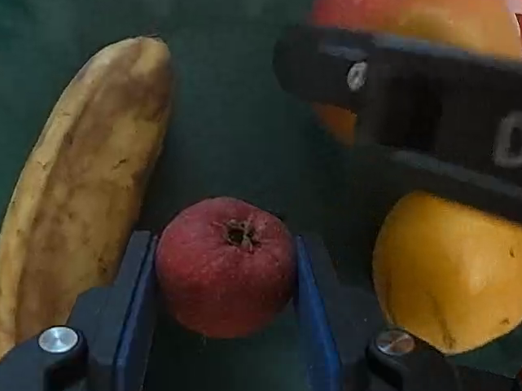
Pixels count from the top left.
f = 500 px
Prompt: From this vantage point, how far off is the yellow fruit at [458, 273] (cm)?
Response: 11.6 cm.

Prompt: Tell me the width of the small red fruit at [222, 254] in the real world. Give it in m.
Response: 0.032 m.

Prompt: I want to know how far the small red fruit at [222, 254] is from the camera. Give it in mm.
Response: 109 mm.

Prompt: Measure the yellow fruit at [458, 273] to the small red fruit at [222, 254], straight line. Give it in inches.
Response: 2.5 in.

